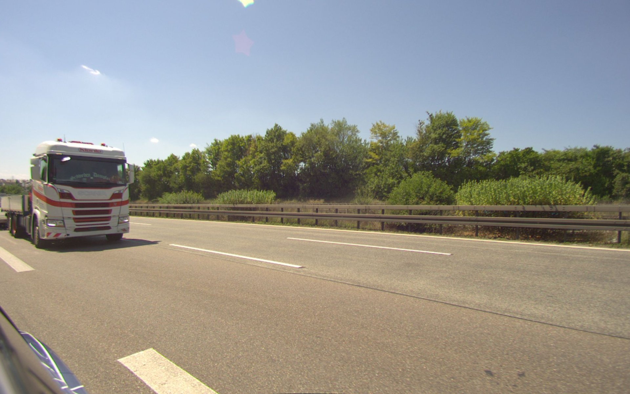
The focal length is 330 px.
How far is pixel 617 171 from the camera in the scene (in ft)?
89.7

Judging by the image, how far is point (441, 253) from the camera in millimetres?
8545

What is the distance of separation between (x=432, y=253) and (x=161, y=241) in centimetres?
927

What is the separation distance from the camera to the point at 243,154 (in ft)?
221

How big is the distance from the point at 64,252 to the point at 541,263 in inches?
498

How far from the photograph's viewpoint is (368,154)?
4449cm

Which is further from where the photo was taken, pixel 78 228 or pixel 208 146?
pixel 208 146

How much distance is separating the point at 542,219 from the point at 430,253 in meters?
4.92

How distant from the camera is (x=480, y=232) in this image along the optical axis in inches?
514

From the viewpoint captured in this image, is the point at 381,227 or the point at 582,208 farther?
the point at 381,227

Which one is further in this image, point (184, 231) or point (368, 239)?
point (184, 231)

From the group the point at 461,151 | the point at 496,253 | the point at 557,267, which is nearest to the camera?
the point at 557,267

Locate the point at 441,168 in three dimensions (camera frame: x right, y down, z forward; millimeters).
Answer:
(15081, -3018, 37706)

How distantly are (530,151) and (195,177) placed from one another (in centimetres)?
6058

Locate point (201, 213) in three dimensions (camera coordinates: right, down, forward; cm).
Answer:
(-802, 130, 2421)

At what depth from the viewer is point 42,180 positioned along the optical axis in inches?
503

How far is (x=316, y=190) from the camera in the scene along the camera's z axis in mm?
50178

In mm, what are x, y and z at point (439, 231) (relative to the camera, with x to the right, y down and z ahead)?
(5606, 1526, 14232)

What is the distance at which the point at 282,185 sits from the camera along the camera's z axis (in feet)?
173

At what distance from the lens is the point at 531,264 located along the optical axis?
7092 millimetres

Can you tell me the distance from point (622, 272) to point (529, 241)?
4709mm

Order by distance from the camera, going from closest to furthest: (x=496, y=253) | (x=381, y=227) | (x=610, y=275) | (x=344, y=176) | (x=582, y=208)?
(x=610, y=275)
(x=496, y=253)
(x=582, y=208)
(x=381, y=227)
(x=344, y=176)

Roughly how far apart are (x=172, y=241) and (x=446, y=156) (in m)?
31.1
